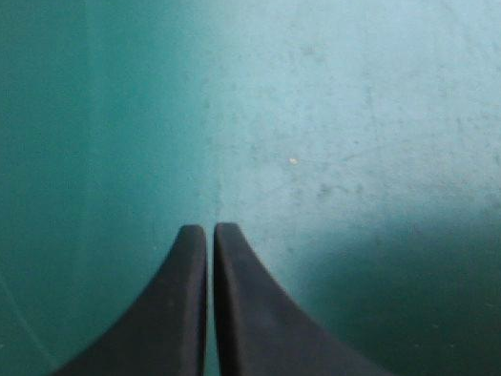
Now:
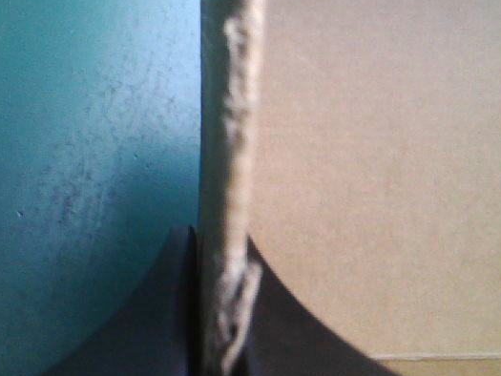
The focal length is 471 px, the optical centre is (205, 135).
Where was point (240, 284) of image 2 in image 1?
moved
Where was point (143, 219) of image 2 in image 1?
out of view
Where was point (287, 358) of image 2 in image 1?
on the gripper
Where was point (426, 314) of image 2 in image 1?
out of view
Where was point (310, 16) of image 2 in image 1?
out of view
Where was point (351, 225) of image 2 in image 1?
out of view
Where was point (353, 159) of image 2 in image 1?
out of view
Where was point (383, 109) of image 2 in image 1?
out of view
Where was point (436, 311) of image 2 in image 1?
out of view
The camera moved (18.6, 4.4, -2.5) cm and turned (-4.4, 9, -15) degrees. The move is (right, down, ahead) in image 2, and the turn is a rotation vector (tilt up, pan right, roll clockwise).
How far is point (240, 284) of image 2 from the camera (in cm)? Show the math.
In image 1: it moved, so can't triangulate
Depth by eye ≈ 8.6 cm
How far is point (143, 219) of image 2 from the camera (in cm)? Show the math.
In image 1: out of view, so can't triangulate
Depth by eye ≈ 30.0 cm
